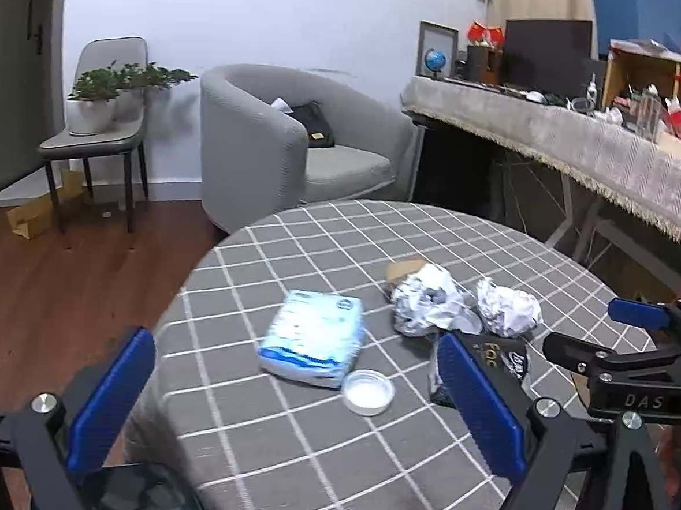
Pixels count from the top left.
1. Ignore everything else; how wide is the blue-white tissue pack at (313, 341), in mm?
approximately 61 millimeters
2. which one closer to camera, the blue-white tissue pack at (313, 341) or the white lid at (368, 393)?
the white lid
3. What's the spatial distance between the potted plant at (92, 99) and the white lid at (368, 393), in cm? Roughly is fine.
approximately 133 centimeters
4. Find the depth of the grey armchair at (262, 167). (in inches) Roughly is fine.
approximately 39 inches
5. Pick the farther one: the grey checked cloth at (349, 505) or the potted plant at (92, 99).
the potted plant
